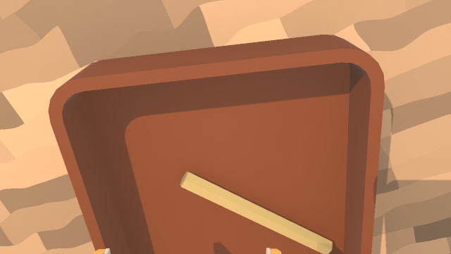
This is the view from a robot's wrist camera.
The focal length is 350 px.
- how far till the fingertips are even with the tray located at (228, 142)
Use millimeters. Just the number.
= 42
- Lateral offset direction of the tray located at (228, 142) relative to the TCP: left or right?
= right
